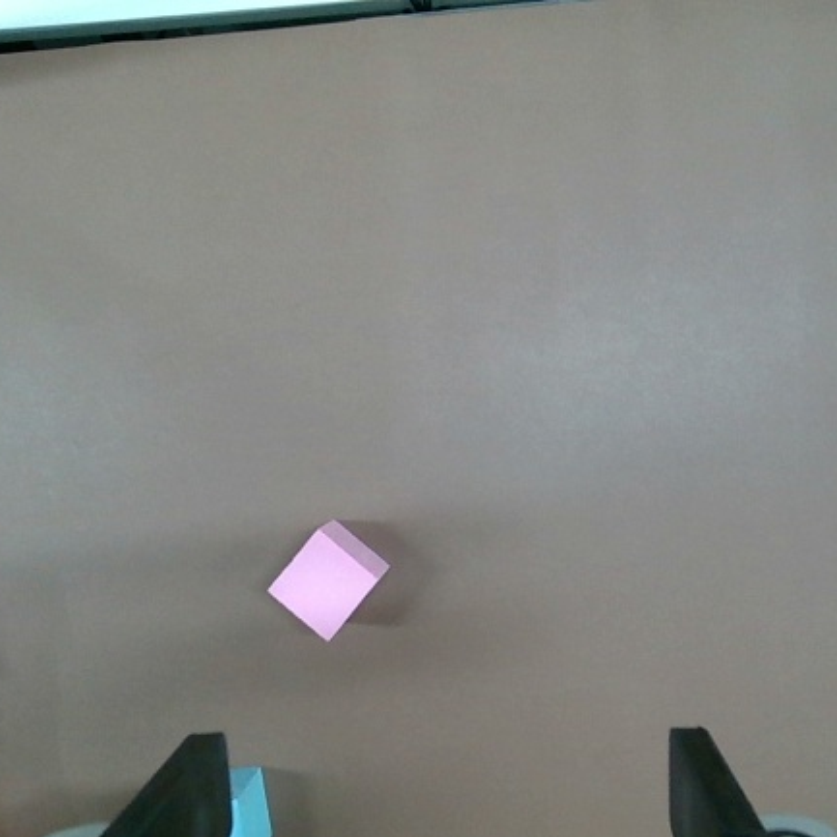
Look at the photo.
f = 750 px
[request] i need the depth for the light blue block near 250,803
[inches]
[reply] About 23.2 inches from the camera.
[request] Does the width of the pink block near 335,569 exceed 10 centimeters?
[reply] No.
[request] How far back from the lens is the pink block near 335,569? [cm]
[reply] I'd say 54.9 centimeters.
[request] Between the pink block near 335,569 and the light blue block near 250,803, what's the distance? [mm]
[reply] 210 millimeters or so.
